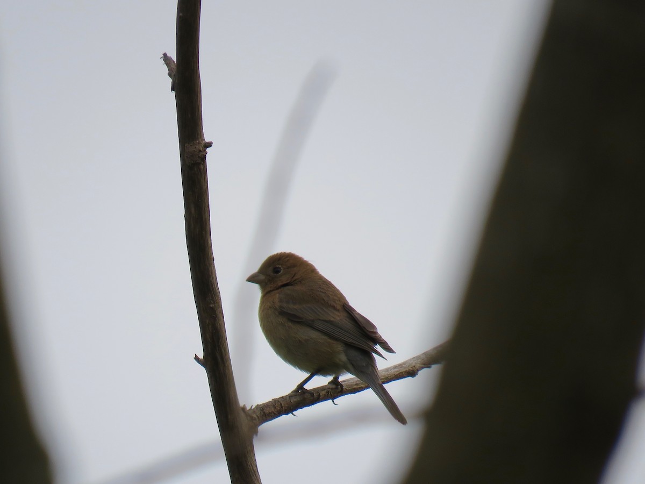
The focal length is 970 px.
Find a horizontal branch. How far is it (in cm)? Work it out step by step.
Position in the image: (347, 388)
Opposite edges: (250, 417), (445, 353)
Size in pixels = √((445 - 250)² + (417 - 353)²) = 205 px
True size ≈ 9.9 cm
Depth = focal length · true size / size in pixels = 970 · 9.9 / 205 = 46.8 cm
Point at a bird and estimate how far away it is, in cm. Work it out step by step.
Position in the image: (317, 326)
Opposite edges: (260, 265), (406, 422)
Size in pixels = √((406 - 260)² + (422 - 265)²) = 214 px
True size ≈ 11.8 cm
Depth = focal length · true size / size in pixels = 970 · 11.8 / 214 = 53.5 cm
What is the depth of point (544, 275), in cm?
25.9
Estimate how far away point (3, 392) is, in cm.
28.0
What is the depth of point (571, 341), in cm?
25.7
